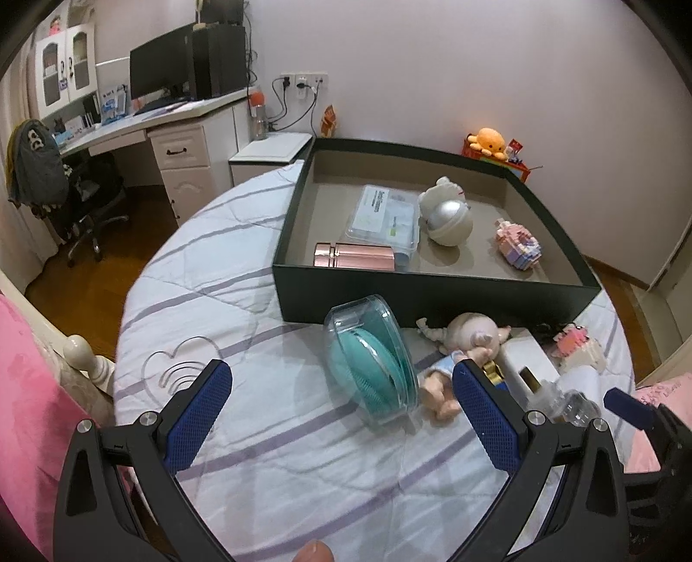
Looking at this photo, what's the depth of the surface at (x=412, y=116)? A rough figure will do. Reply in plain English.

44 in from the camera.

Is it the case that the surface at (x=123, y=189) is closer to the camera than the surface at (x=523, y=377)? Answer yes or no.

no

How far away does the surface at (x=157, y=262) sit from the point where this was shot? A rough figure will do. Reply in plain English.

9 in.

